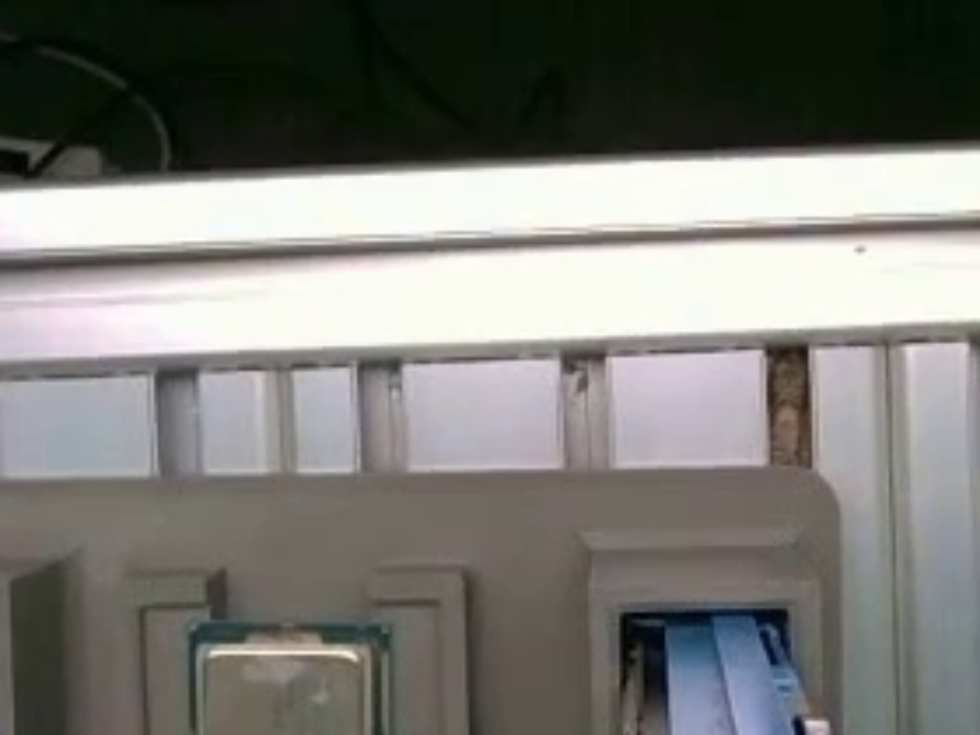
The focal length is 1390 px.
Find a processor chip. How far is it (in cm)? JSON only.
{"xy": [288, 726], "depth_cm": 25.1}
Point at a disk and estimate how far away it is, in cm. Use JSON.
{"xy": [733, 726], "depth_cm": 17.4}
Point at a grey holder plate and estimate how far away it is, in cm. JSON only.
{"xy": [488, 533], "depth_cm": 26.2}
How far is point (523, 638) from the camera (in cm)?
26.2
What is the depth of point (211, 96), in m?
1.09
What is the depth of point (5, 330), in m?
0.27
